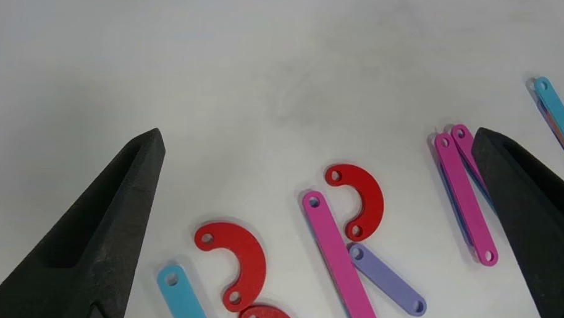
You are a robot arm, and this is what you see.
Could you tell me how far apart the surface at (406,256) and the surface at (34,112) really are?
The distance separating the surface at (406,256) and the surface at (34,112) is roughly 33.2 cm.
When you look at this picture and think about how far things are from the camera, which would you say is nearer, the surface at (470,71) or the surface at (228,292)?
Between the surface at (470,71) and the surface at (228,292), the lens is nearest to the surface at (228,292).
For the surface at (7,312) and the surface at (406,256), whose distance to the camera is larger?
Between the surface at (7,312) and the surface at (406,256), the greater distance from the camera belongs to the surface at (406,256).
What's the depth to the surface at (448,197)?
The distance from the camera to the surface at (448,197) is 37.8 cm.
